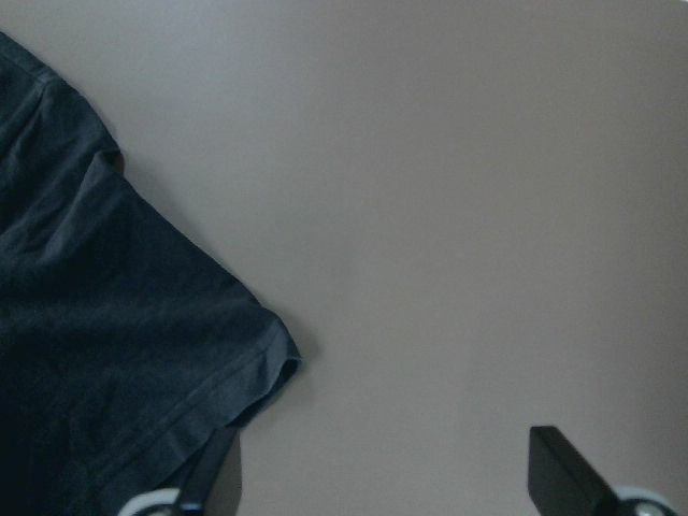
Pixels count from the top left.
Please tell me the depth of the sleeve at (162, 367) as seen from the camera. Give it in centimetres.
26.1 cm
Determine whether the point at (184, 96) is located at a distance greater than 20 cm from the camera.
Yes
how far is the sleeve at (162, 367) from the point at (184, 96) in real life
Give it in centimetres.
16.9 cm
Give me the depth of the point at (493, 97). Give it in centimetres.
29.4 cm
